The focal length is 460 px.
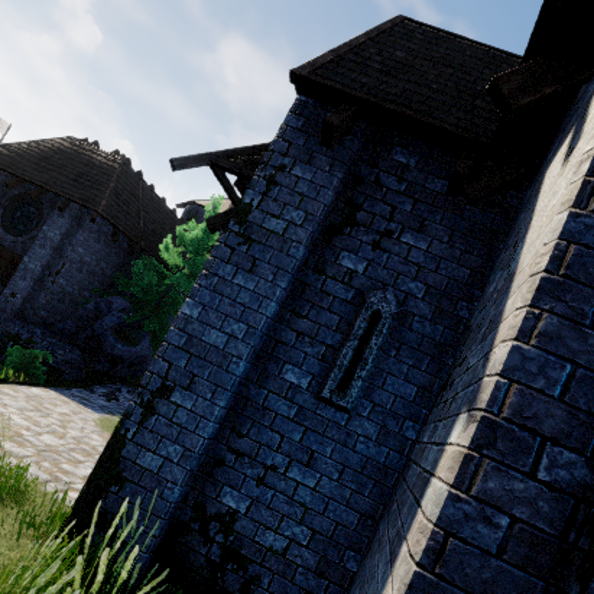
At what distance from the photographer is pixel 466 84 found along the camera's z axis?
645 centimetres

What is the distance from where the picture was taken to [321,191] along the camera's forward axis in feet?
18.5

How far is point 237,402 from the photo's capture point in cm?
526

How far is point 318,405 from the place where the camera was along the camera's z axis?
508cm

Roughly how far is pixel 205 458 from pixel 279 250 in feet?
8.19

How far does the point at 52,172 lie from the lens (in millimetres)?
22034

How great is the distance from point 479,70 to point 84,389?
15173mm

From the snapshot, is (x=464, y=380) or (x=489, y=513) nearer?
(x=489, y=513)

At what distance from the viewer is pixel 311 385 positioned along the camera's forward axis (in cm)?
517

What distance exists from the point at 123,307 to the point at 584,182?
1986 cm

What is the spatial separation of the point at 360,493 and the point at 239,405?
1.67m

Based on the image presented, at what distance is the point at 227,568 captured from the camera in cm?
473

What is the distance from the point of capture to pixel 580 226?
7.13ft

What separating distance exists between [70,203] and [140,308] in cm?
515

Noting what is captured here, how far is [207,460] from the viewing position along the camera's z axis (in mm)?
5121

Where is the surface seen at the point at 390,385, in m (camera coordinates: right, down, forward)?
(1.06, 0.99, 5.00)

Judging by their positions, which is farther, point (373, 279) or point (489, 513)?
point (373, 279)

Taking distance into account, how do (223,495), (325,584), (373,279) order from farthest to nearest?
(373,279) → (223,495) → (325,584)

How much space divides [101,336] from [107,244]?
5.09 meters

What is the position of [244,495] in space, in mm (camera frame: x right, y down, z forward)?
(-560, 2174, 4931)

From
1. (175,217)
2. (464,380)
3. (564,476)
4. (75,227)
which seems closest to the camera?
(564,476)

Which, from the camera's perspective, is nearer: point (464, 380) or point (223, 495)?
point (464, 380)

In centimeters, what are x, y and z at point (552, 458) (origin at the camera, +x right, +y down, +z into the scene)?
(113, 72, 186)
